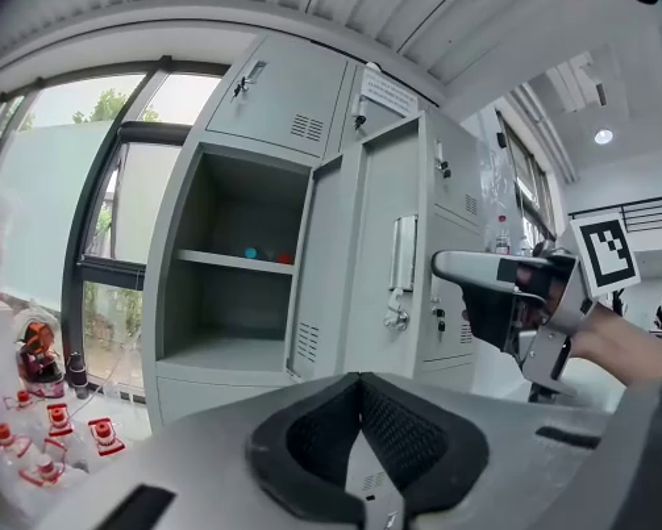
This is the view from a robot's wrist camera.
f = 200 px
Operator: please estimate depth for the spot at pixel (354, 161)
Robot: The spot at pixel (354, 161) sits about 30.8 centimeters away.
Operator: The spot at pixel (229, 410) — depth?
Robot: Maybe 6.3 centimeters.
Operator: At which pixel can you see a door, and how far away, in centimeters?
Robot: (381, 259), 24.0 centimeters
